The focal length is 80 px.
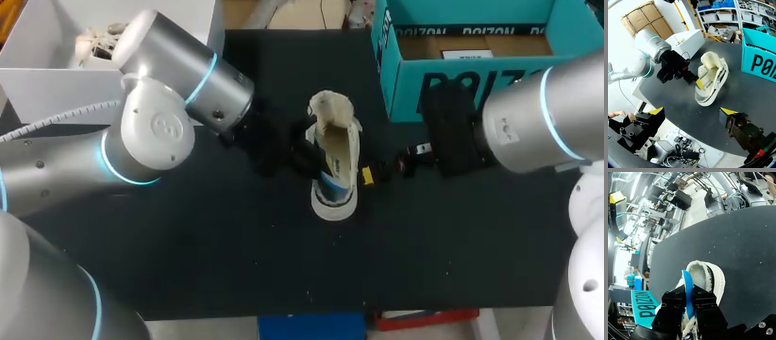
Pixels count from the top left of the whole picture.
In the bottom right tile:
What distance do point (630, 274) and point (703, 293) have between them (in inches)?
82.34

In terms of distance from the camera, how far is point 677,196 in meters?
1.485

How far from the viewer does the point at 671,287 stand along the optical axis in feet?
0.862

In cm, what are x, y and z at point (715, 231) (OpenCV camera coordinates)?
(6.1, -6.4, 17.7)

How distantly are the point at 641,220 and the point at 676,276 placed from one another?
13.331 feet

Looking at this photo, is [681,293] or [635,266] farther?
[635,266]

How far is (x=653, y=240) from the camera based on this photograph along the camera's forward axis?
1122 mm

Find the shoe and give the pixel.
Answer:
[709, 276]

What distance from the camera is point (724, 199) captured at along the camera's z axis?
87.1 cm

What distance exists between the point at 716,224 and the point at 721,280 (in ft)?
0.452

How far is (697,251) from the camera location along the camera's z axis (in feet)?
0.684

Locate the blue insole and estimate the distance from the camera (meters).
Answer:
[686,279], 0.108 meters

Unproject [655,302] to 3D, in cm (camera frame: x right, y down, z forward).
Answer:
(-20.9, 26.3, 33.3)

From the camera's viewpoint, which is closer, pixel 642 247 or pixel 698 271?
pixel 698 271

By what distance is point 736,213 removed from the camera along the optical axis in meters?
0.140

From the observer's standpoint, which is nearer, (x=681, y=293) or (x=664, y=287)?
(x=681, y=293)

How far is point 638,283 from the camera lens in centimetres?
101.7

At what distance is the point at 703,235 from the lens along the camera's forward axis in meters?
0.205

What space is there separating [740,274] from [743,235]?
79 mm
